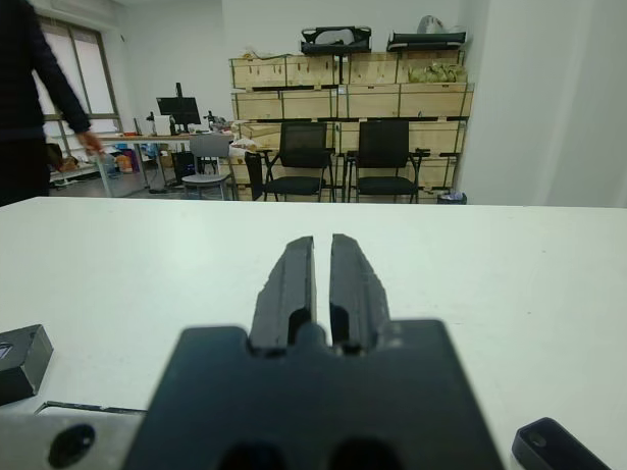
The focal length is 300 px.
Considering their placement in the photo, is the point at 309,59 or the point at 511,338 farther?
the point at 309,59

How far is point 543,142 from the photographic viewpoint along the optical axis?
2.35 m

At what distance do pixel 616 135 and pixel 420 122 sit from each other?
141.1cm

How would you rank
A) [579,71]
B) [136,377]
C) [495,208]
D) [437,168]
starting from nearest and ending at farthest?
1. [136,377]
2. [495,208]
3. [579,71]
4. [437,168]

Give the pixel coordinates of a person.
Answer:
[16, 105]

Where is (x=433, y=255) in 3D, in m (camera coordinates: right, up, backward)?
(0.161, -0.027, -0.399)

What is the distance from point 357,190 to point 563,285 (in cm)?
238.7

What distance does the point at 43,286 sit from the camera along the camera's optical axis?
340 millimetres

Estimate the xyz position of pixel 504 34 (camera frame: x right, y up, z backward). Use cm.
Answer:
(146.9, 154.7, -236.1)

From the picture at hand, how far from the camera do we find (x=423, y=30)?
311.5 cm

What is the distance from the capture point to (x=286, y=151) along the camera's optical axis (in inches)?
112.84

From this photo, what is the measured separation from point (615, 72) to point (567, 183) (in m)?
0.76

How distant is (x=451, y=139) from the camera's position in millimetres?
2851

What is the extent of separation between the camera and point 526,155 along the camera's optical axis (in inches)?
97.34

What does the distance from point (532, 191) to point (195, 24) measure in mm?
4571

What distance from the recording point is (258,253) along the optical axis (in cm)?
41.5

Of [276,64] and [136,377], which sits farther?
[276,64]

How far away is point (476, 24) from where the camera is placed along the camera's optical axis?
2623 mm
